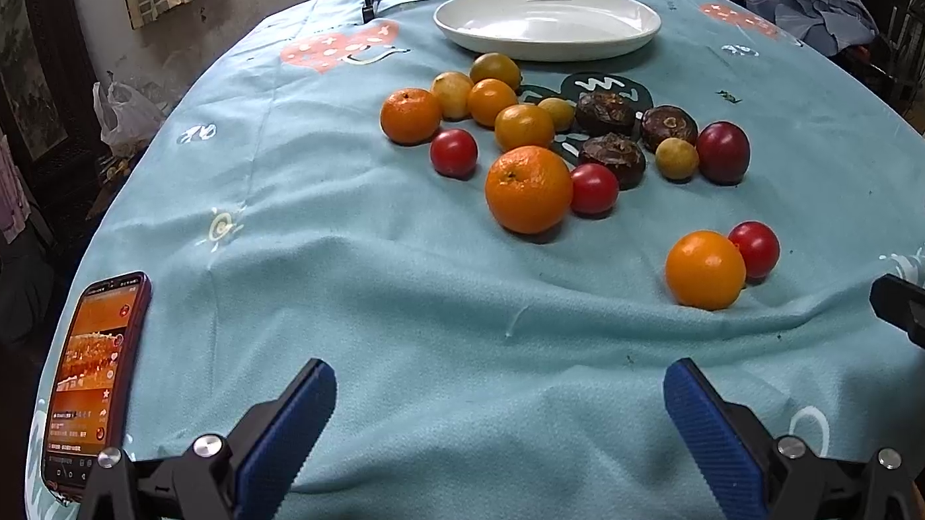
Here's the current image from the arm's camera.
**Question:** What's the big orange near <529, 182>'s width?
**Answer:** about 44 millimeters

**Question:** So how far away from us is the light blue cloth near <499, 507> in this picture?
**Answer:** about 116 millimeters

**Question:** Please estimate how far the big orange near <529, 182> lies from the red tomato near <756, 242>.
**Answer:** about 120 millimeters

